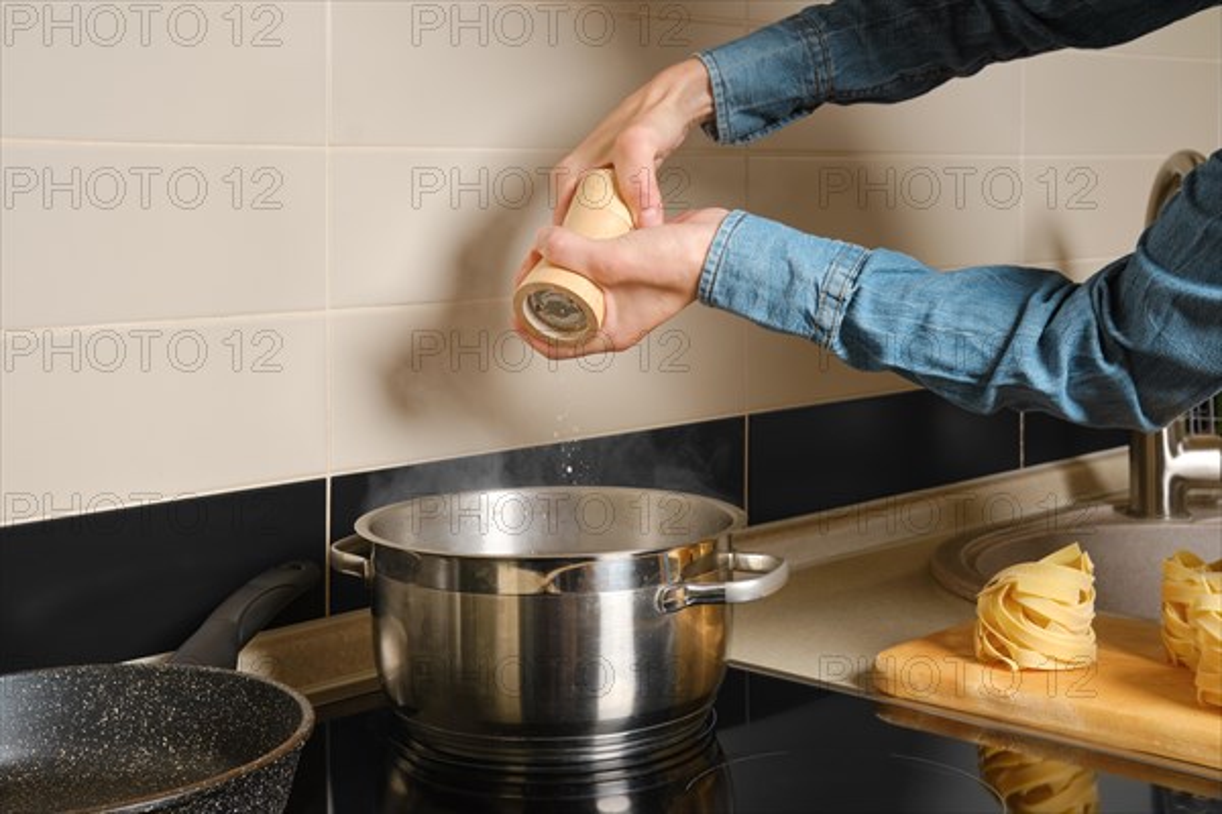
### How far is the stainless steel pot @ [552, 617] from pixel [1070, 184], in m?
1.00 meters

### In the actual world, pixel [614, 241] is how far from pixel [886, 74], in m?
0.34 meters

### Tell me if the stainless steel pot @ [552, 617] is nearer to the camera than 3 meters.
yes

